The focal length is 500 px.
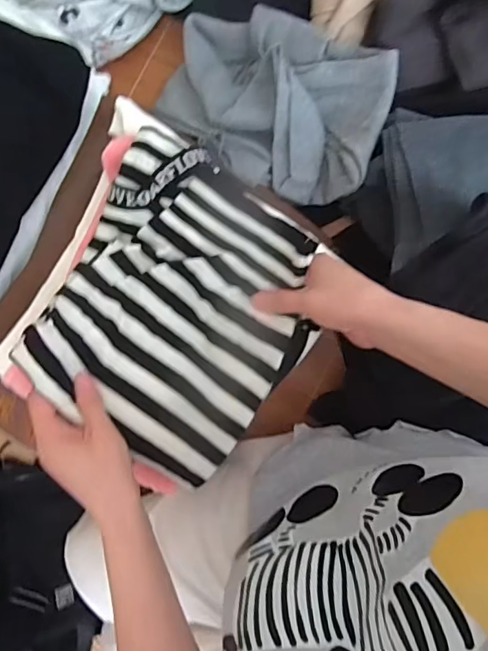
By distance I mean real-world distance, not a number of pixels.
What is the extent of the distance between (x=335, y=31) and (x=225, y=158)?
7.55 inches

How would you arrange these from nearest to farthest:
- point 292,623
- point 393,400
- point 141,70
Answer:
point 292,623 < point 393,400 < point 141,70

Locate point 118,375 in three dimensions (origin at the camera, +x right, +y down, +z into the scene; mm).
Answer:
(-117, 45, 460)

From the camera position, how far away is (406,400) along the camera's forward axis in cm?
53.2

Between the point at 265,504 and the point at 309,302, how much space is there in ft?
0.729

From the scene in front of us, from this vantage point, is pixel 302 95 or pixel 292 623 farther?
pixel 302 95

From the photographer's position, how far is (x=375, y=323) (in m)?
0.417

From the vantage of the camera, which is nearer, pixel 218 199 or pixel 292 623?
pixel 292 623

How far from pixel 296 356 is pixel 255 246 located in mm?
111

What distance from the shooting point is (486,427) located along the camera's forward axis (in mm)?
496

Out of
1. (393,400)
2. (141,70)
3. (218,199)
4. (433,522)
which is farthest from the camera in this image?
(141,70)

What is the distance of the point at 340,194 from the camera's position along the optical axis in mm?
556

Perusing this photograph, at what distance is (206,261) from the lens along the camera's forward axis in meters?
0.477

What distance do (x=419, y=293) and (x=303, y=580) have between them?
284 mm

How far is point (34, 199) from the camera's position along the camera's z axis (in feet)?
1.935

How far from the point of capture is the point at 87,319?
1.495ft

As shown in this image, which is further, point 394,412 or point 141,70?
point 141,70

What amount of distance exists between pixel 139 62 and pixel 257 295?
0.383 m

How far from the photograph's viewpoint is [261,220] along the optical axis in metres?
0.477

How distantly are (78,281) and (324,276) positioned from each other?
23.4 cm

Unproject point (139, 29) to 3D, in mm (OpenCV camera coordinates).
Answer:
(-136, -386, 611)

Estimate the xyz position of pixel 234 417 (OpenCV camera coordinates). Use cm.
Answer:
(-1.0, 8.4, 47.6)

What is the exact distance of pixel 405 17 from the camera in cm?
51.7
